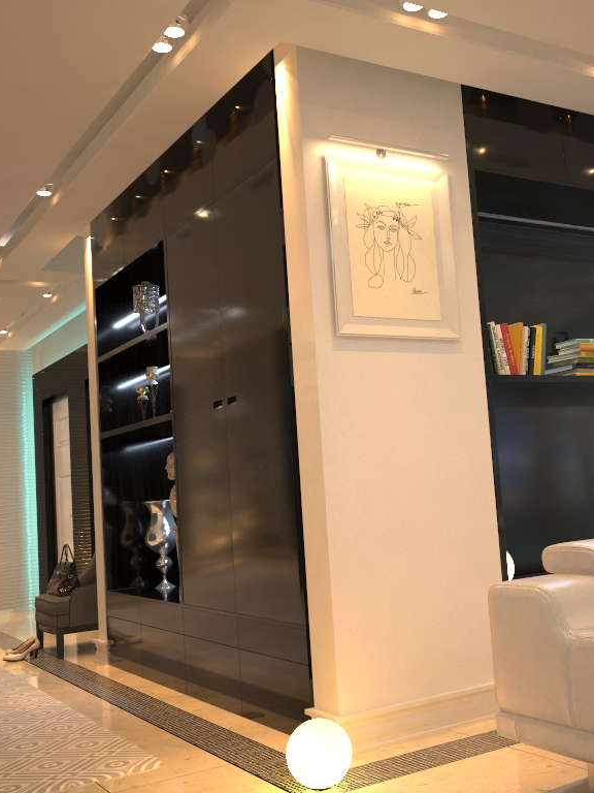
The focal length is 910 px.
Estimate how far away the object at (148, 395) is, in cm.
545.8
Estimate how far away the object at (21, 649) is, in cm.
596.5
